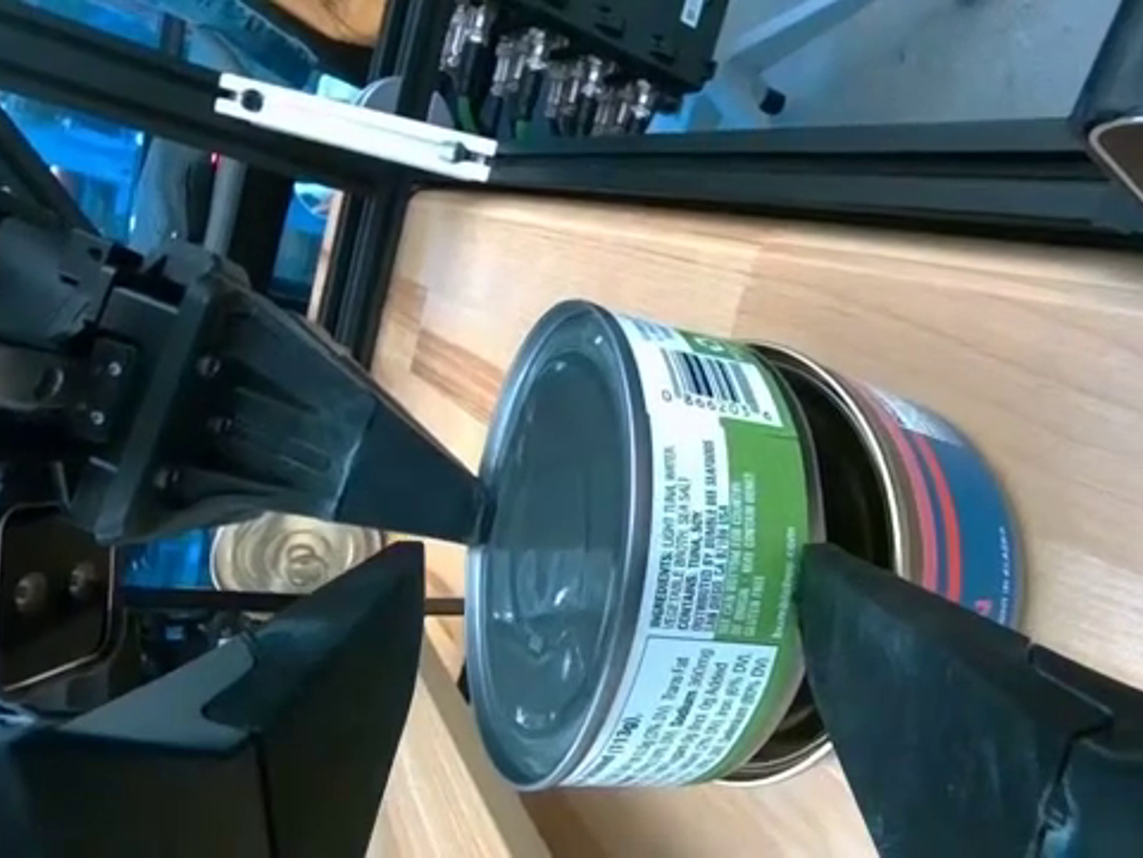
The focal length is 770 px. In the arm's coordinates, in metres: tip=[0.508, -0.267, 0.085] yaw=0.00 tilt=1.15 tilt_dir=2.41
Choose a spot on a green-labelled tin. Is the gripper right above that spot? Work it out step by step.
Green-labelled tin: at (660, 573)
Spot straight below the gripper: (631, 573)
Error right in the image ≈ 0.002 m
Error up in the image ≈ 0.000 m
Image right, in the arm's axes = (cos(yaw), sin(yaw)) = (cos(0.00), sin(0.00)) = (1.000, 0.000)
Image up, in the arm's axes = (-sin(yaw), cos(yaw)) = (0.000, 1.000)
Move = error right · image right + error up · image up = 0.002 · (1.000, 0.000) + 0.000 · (0.000, 1.000) = (0.002, 0.000) m
Target = tip + move = (0.508, -0.267) + (0.002, 0.000) = (0.510, -0.267) m
Distance to move = √(0.002² + 0.000²) = 0.002 m
Lined up (within 0.02 m)? 0.002 < 0.02, so yes
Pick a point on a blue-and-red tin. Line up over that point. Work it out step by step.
Blue-and-red tin: at (932, 515)
Spot straight below the gripper: (631, 573)
Error right in the image ≈ 0.010 m
Error up in the image ≈ 0.012 m
Image right, in the arm's axes = (cos(yaw), sin(yaw)) = (cos(0.00), sin(0.00)) = (1.000, 0.000)
Image up, in the arm's axes = (-sin(yaw), cos(yaw)) = (0.000, 1.000)
Move = error right · image right + error up · image up = 0.010 · (1.000, 0.000) + 0.012 · (0.000, 1.000) = (0.010, 0.012) m
Target = tip + move = (0.508, -0.267) + (0.010, 0.012) = (0.518, -0.255) m
Distance to move = √(0.010² + 0.012²) = 0.016 m
Already lined up (within 0.02 m)? 0.016 < 0.02, so yes
